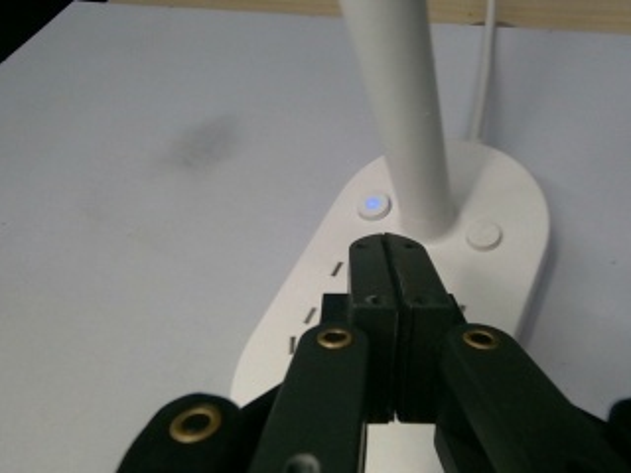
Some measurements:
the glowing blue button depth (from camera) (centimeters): 20.0
